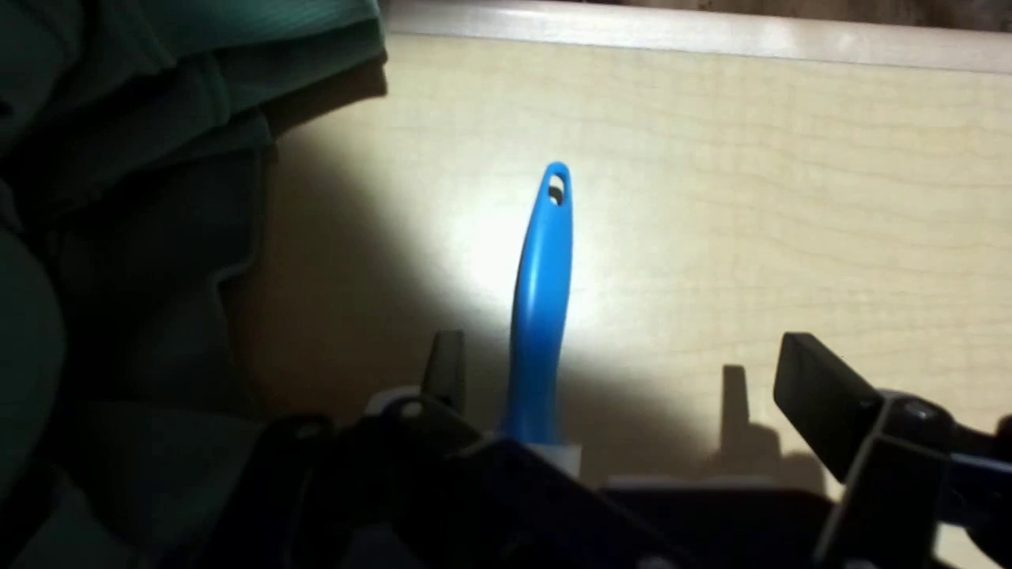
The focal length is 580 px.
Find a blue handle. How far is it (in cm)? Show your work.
Location: (539, 297)
Edge pixels: (514, 300), (567, 304)
Apparent size = √((567 - 514)² + (304 - 300)²) = 53 px
Actual size ≈ 1.7 cm
Depth = focal length × actual size / apparent size = 580 × 1.7 / 53 = 18.6 cm
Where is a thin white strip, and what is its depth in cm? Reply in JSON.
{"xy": [799, 40], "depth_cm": 21.6}
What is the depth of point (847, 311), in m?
0.199
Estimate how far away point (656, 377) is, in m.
0.191
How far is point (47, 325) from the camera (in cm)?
13.3
